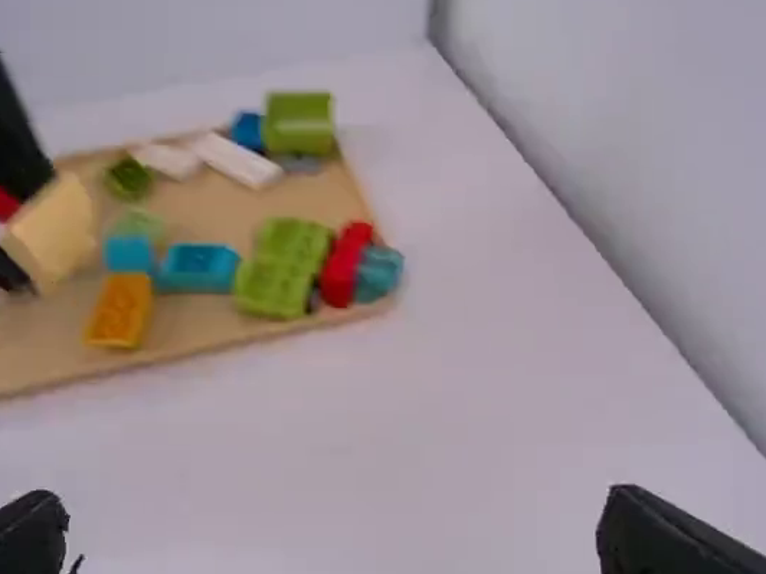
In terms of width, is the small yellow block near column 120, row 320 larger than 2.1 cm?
Yes.
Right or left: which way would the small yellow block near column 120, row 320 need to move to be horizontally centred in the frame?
right
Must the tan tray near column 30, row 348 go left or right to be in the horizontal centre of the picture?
right
